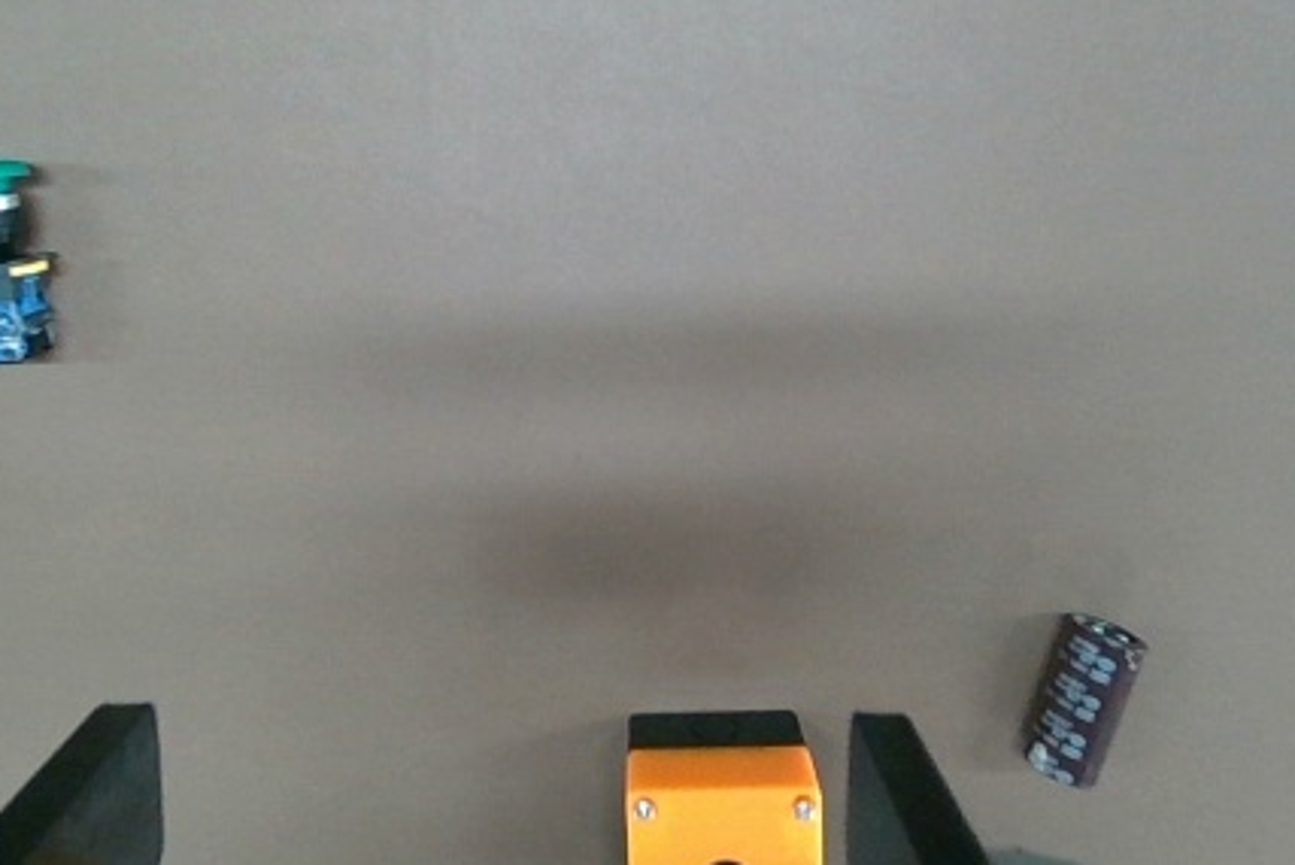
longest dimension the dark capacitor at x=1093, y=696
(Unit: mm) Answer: roughly 68 millimetres
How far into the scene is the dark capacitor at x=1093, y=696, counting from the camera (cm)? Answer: roughly 46.3 centimetres
